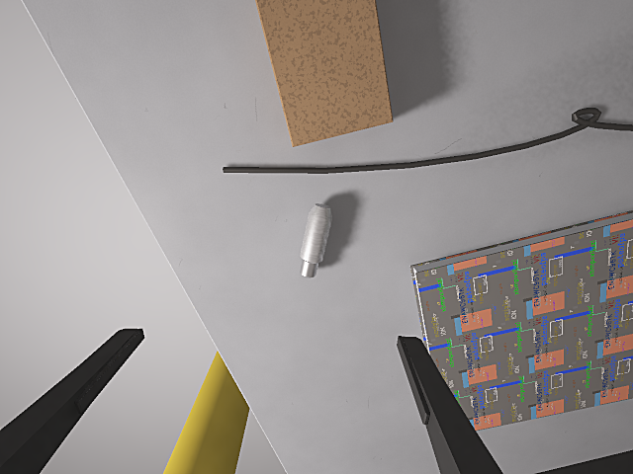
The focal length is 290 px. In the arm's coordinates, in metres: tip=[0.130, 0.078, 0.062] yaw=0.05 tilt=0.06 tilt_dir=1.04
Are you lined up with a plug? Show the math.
Plug: pixel (315, 239)
Where the gripper would land: (289, 241)
Error right in the picture ≈ 0.017 m
Error up in the picture ≈ 0.007 m
Picture right, in the arm's axes = (cos(yaw), sin(yaw)) = (cos(0.05), sin(0.05)) = (0.999, 0.050)
Picture up, in the arm's axes = (-sin(yaw), cos(yaw)) = (-0.050, 0.999)
Move = error right * picture right + error up * picture up = 0.017 * (0.999, 0.050) + 0.007 * (-0.050, 0.999) = (0.017, 0.008) m
Goal = tip + move = (0.130, 0.078) + (0.017, 0.008) = (0.147, 0.086) m
Distance to move = sqrt(0.017^2 + 0.008^2) = 0.019 m
Lined up (within 0.02 m)? 0.019 < 0.02, so yes
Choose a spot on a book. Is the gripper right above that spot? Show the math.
Book: pixel (533, 322)
Where the gripper would land: (289, 241)
Error right in the picture ≈ 0.181 m
Error up in the picture ≈ -0.056 m
Picture right, in the arm's axes = (cos(yaw), sin(yaw)) = (cos(0.05), sin(0.05)) = (0.999, 0.050)
Picture up, in the arm's axes = (-sin(yaw), cos(yaw)) = (-0.050, 0.999)
Move = error right * picture right + error up * picture up = 0.181 * (0.999, 0.050) + (-0.056) * (-0.050, 0.999) = (0.184, -0.047) m
Goal = tip + move = (0.130, 0.078) + (0.184, -0.047) = (0.314, 0.031) m
Distance to move = sqrt(0.184^2 + (-0.047)^2) = 0.190 m
Lined up (within 0.02 m)? 0.190 >= 0.02, so no
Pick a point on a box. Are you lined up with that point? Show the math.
Box: pixel (326, 65)
Where the gripper would land: (289, 241)
Error right in the picture ≈ 0.021 m
Error up in the picture ≈ 0.105 m
Picture right, in the arm's axes = (cos(yaw), sin(yaw)) = (cos(0.05), sin(0.05)) = (0.999, 0.050)
Picture up, in the arm's axes = (-sin(yaw), cos(yaw)) = (-0.050, 0.999)
Move = error right * picture right + error up * picture up = 0.021 * (0.999, 0.050) + 0.105 * (-0.050, 0.999) = (0.016, 0.106) m
Goal = tip + move = (0.130, 0.078) + (0.016, 0.106) = (0.146, 0.184) m
Distance to move = sqrt(0.016^2 + 0.106^2) = 0.107 m
Lined up (within 0.02 m)? 0.107 >= 0.02, so no
